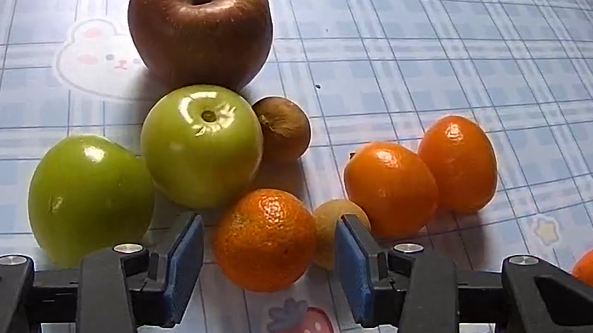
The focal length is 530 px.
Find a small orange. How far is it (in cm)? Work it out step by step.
Pixel: (263, 241)
Edge pixels: (228, 278), (303, 204)
Size in pixels = sqrt((303 - 228)^2 + (278 - 204)^2) = 105 px
Physical size: about 3.8 cm
Distance from the camera = focal length * physical size / size in pixels = 530 * 3.8 / 105 = 19.2 cm
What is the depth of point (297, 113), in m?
0.222
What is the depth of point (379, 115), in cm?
26.1
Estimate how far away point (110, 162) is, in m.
0.172
